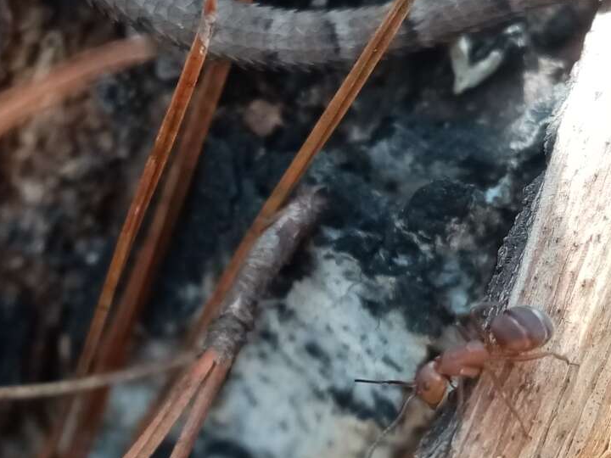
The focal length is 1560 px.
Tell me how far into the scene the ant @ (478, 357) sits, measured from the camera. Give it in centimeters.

11.0 centimeters

